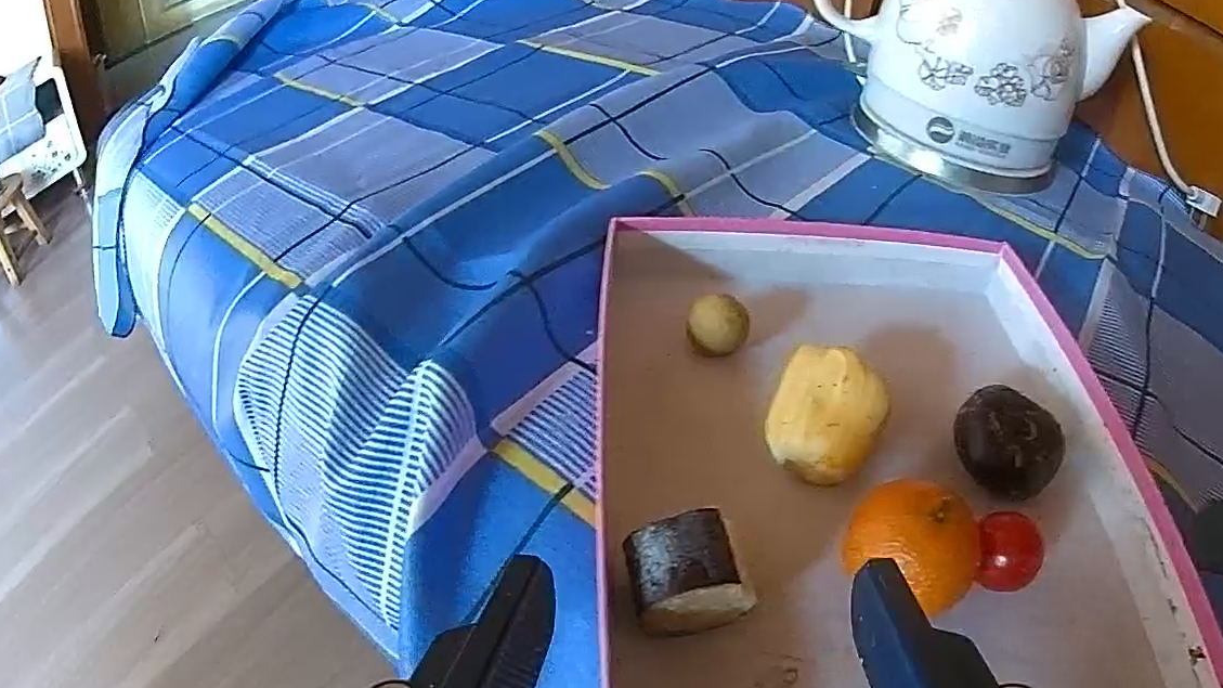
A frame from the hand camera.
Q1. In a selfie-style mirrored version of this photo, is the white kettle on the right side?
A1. no

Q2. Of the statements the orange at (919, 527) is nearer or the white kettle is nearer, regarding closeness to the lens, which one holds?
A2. the orange is nearer

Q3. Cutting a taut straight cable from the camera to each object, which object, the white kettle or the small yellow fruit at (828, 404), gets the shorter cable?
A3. the small yellow fruit

